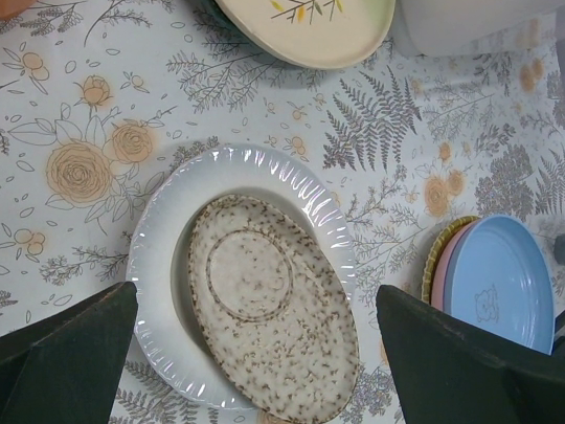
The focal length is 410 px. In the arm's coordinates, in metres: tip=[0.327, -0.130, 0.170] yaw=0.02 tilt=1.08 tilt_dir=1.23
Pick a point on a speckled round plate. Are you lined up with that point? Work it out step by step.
Speckled round plate: at (271, 307)
Spot straight below the gripper: (151, 287)
Gap right in the image ≈ 0.089 m
Gap up in the image ≈ -0.015 m
Image right, in the arm's axes = (cos(yaw), sin(yaw)) = (cos(0.02), sin(0.02)) = (1.000, 0.020)
Image up, in the arm's axes = (-sin(yaw), cos(yaw)) = (-0.020, 1.000)
Move = gap right × image right + gap up × image up = 0.089 × (1.000, 0.020) + (-0.015) × (-0.020, 1.000) = (0.089, -0.013) m
Target = tip + move = (0.327, -0.130) + (0.089, -0.013) = (0.416, -0.143) m
Length of the move = √(0.089² + (-0.013)²) = 0.090 m
Lined up (within 0.02 m)? 0.090 ≥ 0.02, so no
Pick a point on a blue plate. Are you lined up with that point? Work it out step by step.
Blue plate: at (496, 281)
Spot straight below the gripper: (151, 287)
Gap right in the image ≈ 0.391 m
Gap up in the image ≈ 0.004 m
Image right, in the arm's axes = (cos(yaw), sin(yaw)) = (cos(0.02), sin(0.02)) = (1.000, 0.020)
Image up, in the arm's axes = (-sin(yaw), cos(yaw)) = (-0.020, 1.000)
Move = gap right × image right + gap up × image up = 0.391 × (1.000, 0.020) + 0.004 × (-0.020, 1.000) = (0.391, 0.012) m
Target = tip + move = (0.327, -0.130) + (0.391, 0.012) = (0.718, -0.118) m
Length of the move = √(0.391² + 0.012²) = 0.391 m
Lined up (within 0.02 m)? 0.391 ≥ 0.02, so no
